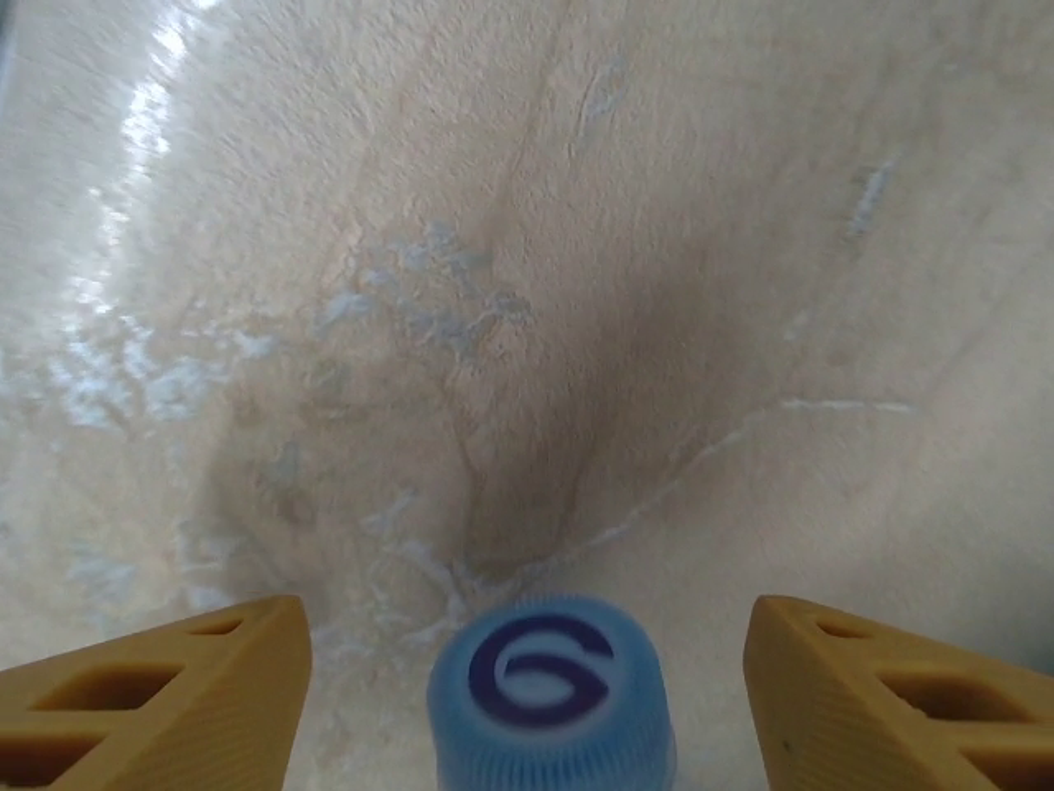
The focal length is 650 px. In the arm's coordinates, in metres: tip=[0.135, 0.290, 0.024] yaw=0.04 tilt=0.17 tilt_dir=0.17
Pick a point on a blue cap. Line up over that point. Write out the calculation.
Blue cap: at (552, 689)
Spot straight below the gripper: (527, 625)
Offset right in the picture ≈ 0.001 m
Offset up in the picture ≈ 0.001 m
Picture right, in the arm's axes = (cos(yaw), sin(yaw)) = (cos(0.04), sin(0.04)) = (0.999, 0.040)
Picture up, in the arm's axes = (-sin(yaw), cos(yaw)) = (-0.040, 0.999)
Move = offset right * picture right + offset up * picture up = 0.001 * (0.999, 0.040) + 0.001 * (-0.040, 0.999) = (0.001, 0.001) m
Target = tip + move = (0.135, 0.290) + (0.001, 0.001) = (0.136, 0.291) m
Distance to move = sqrt(0.001^2 + 0.001^2) = 0.001 m
Already lined up (within 0.02 m)? 0.001 < 0.02, so yes
